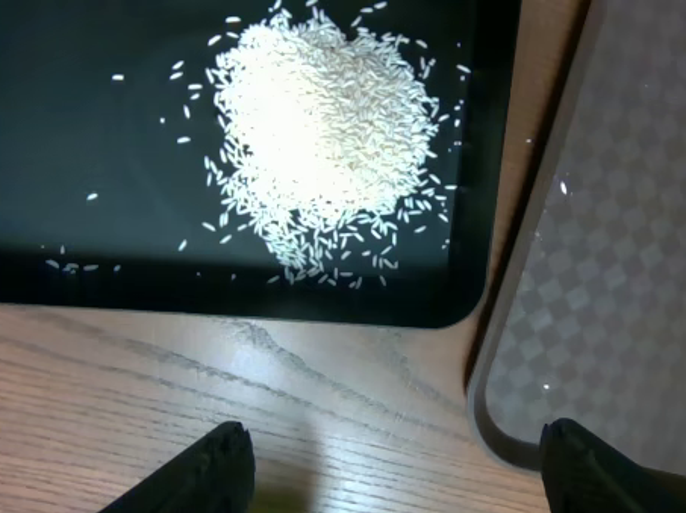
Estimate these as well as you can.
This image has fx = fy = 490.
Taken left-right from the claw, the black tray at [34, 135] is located 0.17 m to the left.
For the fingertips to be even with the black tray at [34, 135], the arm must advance 0.17 m.
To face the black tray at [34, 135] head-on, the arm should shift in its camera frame up.
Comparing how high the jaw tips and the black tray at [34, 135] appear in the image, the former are lower.
